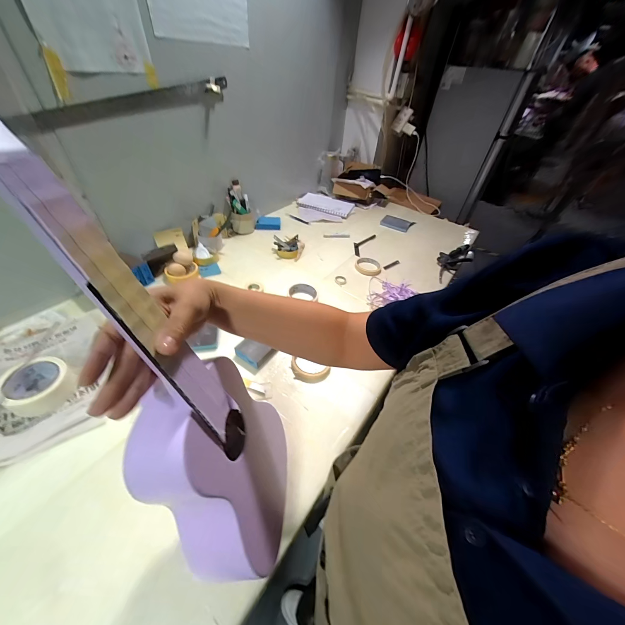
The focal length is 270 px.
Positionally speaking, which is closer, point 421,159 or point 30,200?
point 30,200

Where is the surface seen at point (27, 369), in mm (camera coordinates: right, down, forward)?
(-550, 110, 516)

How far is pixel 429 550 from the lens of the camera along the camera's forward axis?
0.14 meters

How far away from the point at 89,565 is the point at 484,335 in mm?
567

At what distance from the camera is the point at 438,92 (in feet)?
3.44

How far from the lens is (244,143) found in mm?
997

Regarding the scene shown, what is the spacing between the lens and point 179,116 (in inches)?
30.25

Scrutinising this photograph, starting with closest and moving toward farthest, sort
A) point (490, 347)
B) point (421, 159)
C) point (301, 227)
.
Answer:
point (490, 347), point (301, 227), point (421, 159)

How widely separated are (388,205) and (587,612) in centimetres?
137.7

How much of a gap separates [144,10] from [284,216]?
26.06 inches

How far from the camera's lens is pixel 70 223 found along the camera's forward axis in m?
0.17

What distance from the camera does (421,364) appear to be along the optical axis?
0.726 ft

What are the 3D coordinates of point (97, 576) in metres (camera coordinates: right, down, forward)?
(-0.289, 0.355, 0.359)

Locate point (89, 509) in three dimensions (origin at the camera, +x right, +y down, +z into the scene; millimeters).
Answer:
(-339, 299, 406)

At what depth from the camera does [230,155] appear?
975 millimetres

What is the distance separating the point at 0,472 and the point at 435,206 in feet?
5.15

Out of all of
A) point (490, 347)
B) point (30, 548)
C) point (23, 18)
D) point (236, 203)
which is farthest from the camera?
point (236, 203)

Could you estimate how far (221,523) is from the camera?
0.901 ft

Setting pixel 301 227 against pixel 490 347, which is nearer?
pixel 490 347

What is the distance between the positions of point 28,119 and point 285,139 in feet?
2.84

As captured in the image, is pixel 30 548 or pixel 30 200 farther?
pixel 30 548

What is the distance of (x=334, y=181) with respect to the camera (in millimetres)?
1257

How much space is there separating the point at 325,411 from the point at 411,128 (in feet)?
4.08
